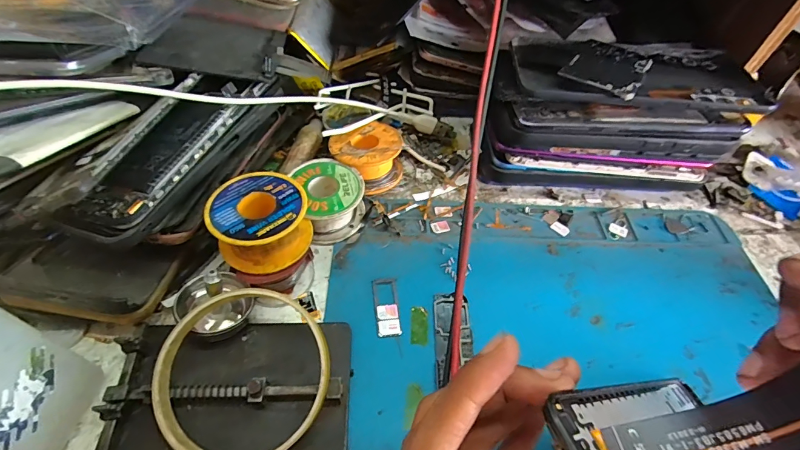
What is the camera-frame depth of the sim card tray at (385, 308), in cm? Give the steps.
Edges: (383, 279), (390, 337)
Physical span across the view ≈ 3.6 cm
Span in pixels = √((390 − 383)² + (337 − 279)²) = 58 px
Focal length ≈ 400 px
Depth = focal length × physical span / span in pixels = 400 × 3.6 / 58 = 24.8 cm
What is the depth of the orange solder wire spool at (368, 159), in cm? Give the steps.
Edges: (328, 146), (403, 146)
Physical span across the view ≈ 5.8 cm
Span in pixels = 403 − 328 = 75 px
Depth = focal length × physical span / span in pixels = 400 × 5.8 / 75 = 30.9 cm
